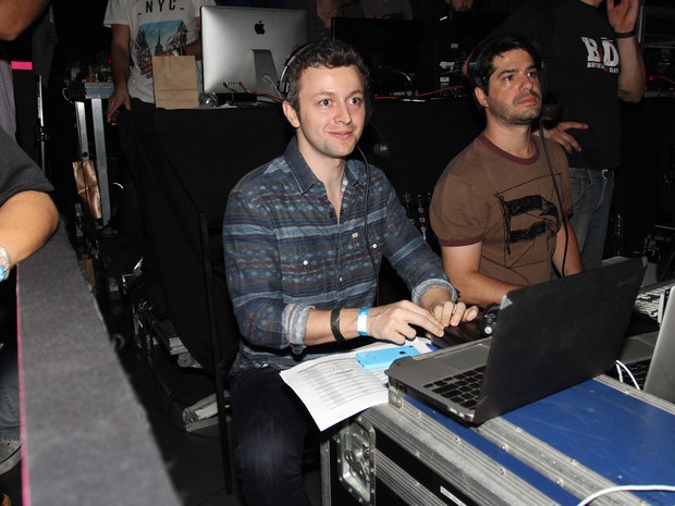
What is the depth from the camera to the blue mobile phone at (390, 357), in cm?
117.3
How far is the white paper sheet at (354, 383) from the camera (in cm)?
104.2
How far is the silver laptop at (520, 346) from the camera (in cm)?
87.4
